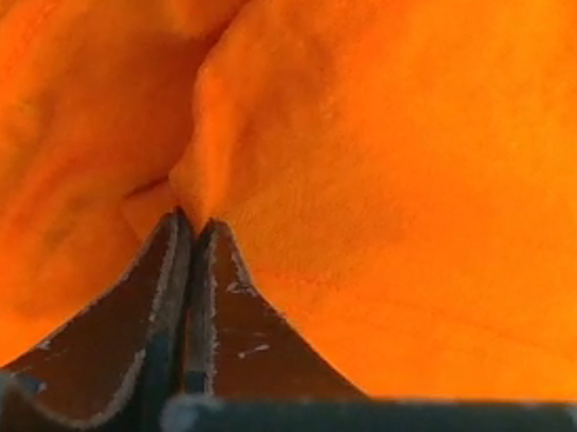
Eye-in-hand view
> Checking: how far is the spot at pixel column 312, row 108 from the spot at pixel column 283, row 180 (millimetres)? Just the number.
15
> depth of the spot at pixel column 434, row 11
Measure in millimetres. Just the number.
143
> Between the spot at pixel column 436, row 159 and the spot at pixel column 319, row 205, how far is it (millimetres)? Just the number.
24
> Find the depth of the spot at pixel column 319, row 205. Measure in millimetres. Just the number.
159
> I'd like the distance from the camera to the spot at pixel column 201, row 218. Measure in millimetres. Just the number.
148
